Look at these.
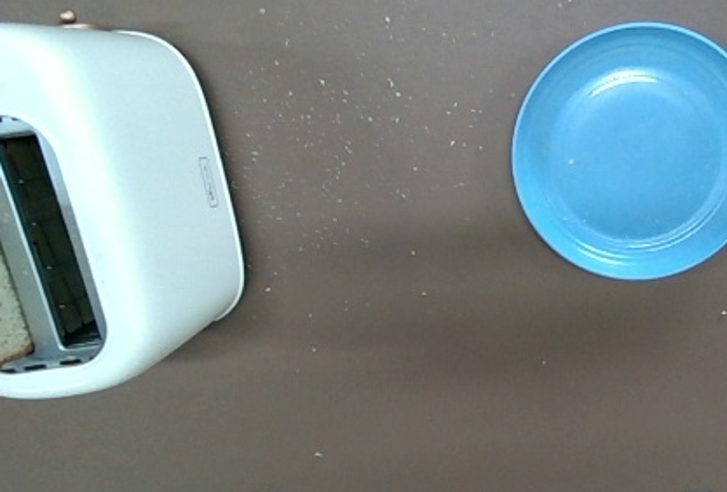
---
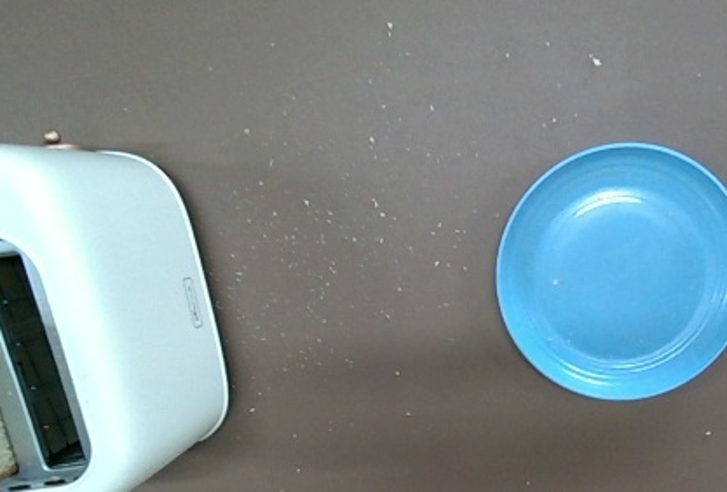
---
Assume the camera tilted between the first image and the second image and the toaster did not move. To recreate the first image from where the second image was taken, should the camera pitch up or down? Down
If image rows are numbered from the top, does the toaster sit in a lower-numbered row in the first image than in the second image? Yes
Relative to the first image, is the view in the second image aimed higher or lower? Higher
